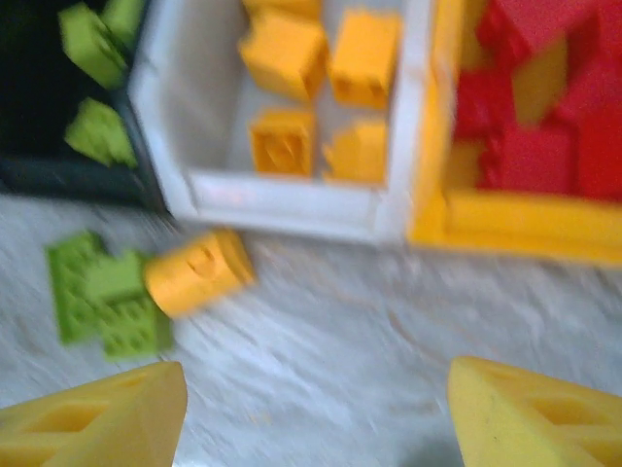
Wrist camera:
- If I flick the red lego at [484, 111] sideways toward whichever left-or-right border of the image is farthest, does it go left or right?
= left
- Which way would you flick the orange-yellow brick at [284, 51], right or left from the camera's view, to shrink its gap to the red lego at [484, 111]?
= right
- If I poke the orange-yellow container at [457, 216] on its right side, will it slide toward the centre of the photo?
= yes
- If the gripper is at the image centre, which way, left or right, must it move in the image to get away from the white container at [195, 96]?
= right
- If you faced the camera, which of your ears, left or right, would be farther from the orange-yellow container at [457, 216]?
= right
